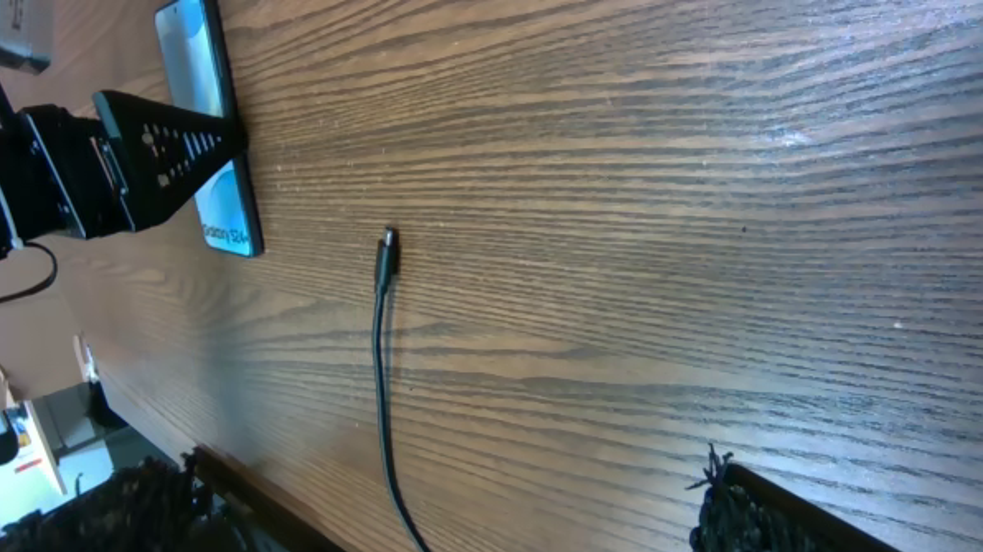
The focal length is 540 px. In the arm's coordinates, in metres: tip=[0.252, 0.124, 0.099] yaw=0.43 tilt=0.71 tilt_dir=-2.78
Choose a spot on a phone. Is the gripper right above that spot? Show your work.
Phone: at (188, 30)
Where the gripper would land: (679, 304)
Offset right in the picture ≈ -0.307 m
Offset up in the picture ≈ 0.095 m
Picture right, in the arm's axes = (cos(yaw), sin(yaw)) = (cos(0.43), sin(0.43)) = (0.909, 0.417)
Picture up, in the arm's axes = (-sin(yaw), cos(yaw)) = (-0.417, 0.909)
Move = offset right * picture right + offset up * picture up = -0.307 * (0.909, 0.417) + 0.095 * (-0.417, 0.909) = (-0.319, -0.042) m
Target = tip + move = (0.252, 0.124) + (-0.319, -0.042) = (-0.067, 0.082) m
Length of the move = sqrt((-0.319)^2 + (-0.042)^2) = 0.322 m
Lined up (within 0.02 m)? 0.322 >= 0.02, so no
